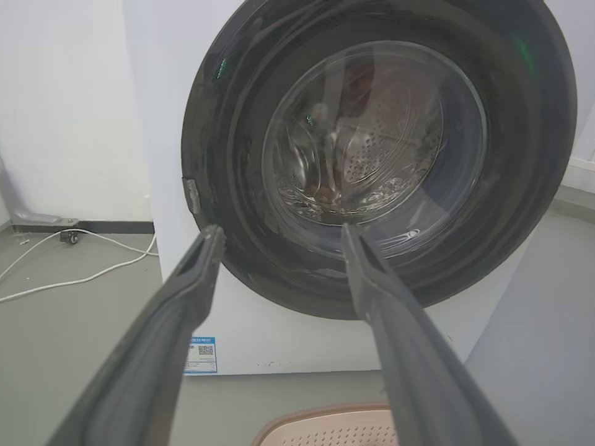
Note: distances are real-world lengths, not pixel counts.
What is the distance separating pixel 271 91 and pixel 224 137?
79mm

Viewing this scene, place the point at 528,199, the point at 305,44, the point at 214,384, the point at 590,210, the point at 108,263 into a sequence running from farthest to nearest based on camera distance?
the point at 590,210 → the point at 108,263 → the point at 214,384 → the point at 528,199 → the point at 305,44

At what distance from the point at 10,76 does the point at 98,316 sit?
74.6cm

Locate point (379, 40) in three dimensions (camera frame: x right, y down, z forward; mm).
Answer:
(95, -211, 343)

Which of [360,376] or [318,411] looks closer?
[318,411]

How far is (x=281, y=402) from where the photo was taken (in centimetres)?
62.7

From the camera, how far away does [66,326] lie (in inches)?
29.98

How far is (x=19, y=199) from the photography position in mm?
1049

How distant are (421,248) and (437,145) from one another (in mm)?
163

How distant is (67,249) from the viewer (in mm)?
1059

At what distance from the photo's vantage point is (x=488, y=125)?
0.396 meters

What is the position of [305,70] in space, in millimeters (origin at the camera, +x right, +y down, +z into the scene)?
(11, -184, 360)

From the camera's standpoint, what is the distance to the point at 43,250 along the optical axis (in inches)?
41.04

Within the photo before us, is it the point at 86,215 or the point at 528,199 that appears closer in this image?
the point at 528,199

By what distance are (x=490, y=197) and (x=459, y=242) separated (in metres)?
0.082

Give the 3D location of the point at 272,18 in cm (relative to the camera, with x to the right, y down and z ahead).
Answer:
(-2.6, -21.8, 31.3)

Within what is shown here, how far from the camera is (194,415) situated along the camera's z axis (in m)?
0.593

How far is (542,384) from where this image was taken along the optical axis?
0.677 metres

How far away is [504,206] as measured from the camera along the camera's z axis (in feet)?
1.455

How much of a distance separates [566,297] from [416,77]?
0.975 m

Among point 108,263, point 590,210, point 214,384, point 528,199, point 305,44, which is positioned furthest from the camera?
point 590,210

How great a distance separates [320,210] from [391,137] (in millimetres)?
161
